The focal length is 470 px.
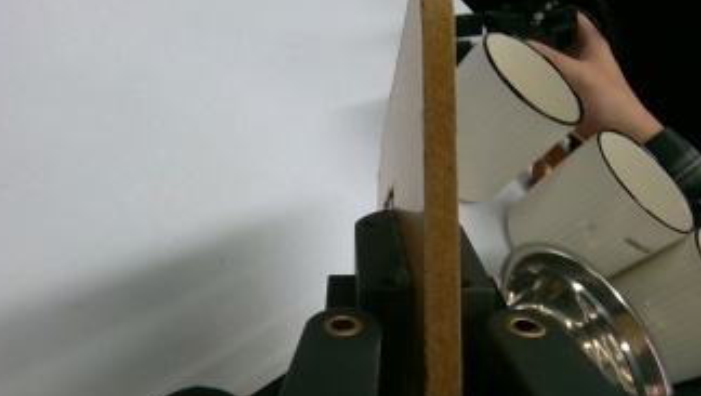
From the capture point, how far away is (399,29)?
47.6 cm

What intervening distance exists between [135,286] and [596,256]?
0.919 ft

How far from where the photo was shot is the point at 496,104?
11.71 inches

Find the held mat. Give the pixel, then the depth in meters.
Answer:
(435,154), 0.069 meters

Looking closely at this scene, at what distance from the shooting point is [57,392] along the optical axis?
174 mm

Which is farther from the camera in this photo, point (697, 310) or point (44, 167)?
point (697, 310)

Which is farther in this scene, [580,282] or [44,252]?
[580,282]

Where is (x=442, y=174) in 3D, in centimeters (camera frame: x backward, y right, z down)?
(-6.9, 1.3, -0.3)

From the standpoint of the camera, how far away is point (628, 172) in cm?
30.4

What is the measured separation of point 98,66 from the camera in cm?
27.4

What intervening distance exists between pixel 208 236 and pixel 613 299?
256mm

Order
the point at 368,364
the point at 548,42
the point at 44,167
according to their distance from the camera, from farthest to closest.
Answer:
the point at 548,42, the point at 44,167, the point at 368,364

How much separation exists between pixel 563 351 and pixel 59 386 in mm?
185

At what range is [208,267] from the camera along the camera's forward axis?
231 millimetres

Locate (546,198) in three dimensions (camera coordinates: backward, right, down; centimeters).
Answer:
(-33.0, 13.9, 0.0)

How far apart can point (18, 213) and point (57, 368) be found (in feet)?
0.237

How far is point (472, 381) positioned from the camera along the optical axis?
0.072m

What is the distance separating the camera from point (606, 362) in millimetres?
290
